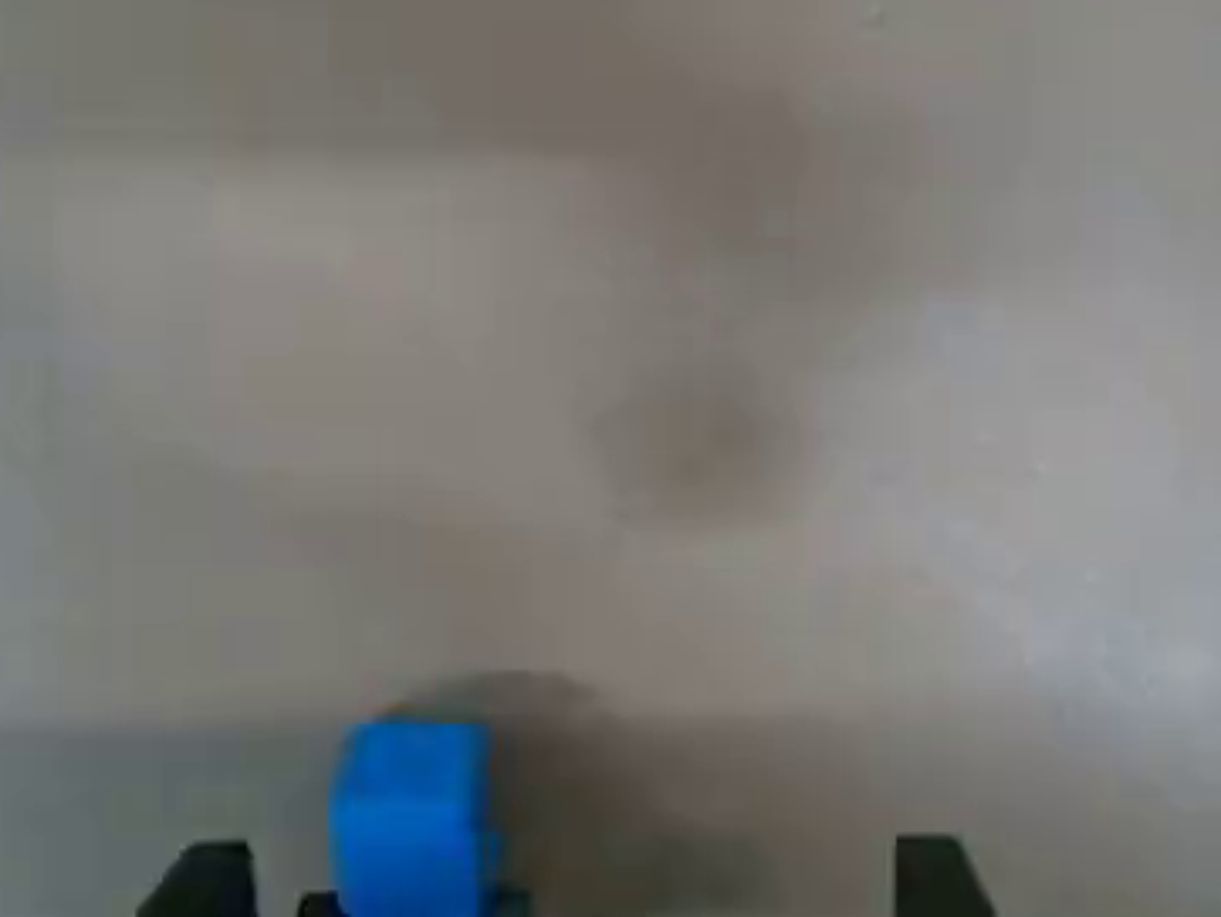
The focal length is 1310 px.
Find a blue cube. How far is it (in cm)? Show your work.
Position in the image: (407, 803)
Opposite edges: (336, 864), (492, 864)
Apparent size = 492 - 336 = 156 px
Actual size ~ 2.0 cm
Distance = focal length * actual size / apparent size = 1310 * 2.0 / 156 = 16.8 cm
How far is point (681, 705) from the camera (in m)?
0.197
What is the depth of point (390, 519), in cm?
18.6
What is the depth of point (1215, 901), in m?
0.210
